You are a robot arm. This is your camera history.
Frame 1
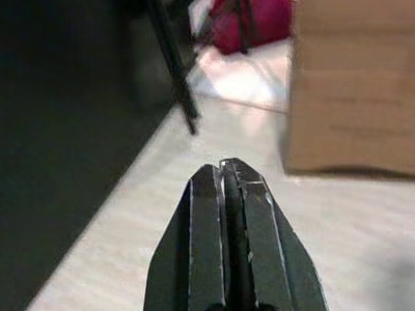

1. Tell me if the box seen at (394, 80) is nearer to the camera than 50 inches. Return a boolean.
True
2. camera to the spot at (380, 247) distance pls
Estimated at 35.3 inches.
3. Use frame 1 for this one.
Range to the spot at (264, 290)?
Depth: 2.7 inches.
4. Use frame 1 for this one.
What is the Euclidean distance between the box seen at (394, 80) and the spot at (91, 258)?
It's about 28.2 inches.
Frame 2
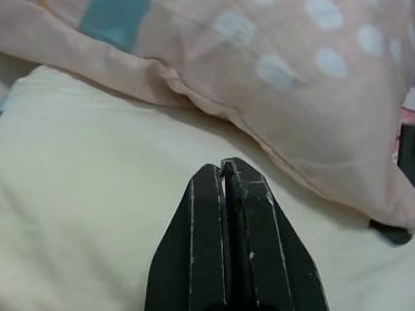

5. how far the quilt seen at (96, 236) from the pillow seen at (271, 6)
Just about 4.5 inches.
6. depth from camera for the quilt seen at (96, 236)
About 6.4 inches.
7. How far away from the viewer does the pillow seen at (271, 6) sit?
6.8 inches from the camera.
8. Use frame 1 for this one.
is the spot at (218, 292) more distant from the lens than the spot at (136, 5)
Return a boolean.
False
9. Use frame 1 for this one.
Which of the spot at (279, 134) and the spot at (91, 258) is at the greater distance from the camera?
The spot at (279, 134) sits farther back.
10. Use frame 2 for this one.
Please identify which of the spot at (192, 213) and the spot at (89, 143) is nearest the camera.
It looks like the spot at (192, 213) is nearer.
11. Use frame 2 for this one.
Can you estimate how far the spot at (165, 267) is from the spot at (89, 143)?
roughly 4.8 inches
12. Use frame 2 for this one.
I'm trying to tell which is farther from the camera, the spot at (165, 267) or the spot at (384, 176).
The spot at (384, 176) is deeper.
